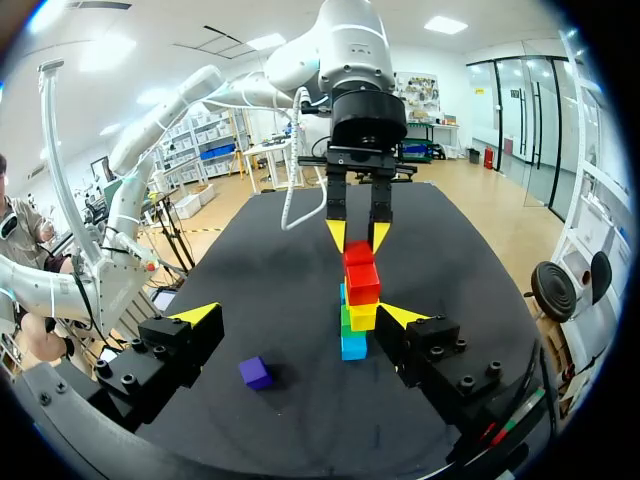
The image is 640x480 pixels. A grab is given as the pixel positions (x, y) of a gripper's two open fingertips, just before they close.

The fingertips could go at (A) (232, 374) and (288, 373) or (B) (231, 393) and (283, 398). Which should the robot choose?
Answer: A

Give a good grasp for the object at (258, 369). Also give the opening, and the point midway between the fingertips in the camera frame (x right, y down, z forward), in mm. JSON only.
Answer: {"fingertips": [[241, 383], [277, 367]], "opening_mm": 53, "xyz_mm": [-59, 181, 217]}

